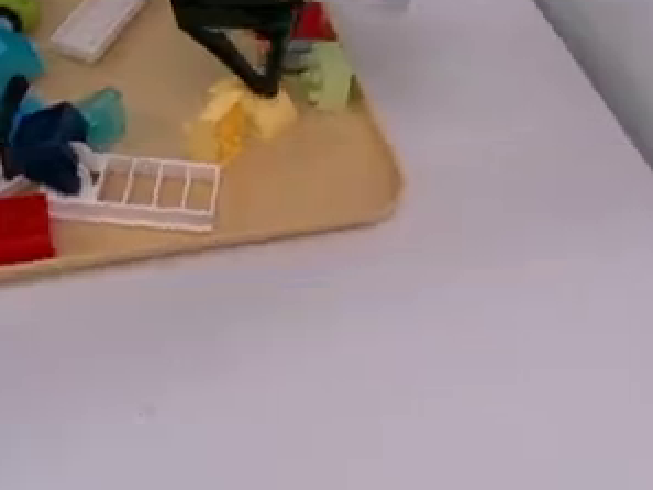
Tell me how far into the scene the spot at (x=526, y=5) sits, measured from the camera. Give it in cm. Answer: 67.4
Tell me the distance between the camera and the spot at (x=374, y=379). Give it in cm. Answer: 44.5
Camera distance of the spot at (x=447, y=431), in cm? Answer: 43.1
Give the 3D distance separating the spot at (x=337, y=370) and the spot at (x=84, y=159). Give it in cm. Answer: 18.4
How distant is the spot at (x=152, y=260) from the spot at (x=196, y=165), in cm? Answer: 6.5
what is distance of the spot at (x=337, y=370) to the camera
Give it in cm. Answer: 44.6
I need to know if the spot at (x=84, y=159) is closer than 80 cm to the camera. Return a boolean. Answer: True
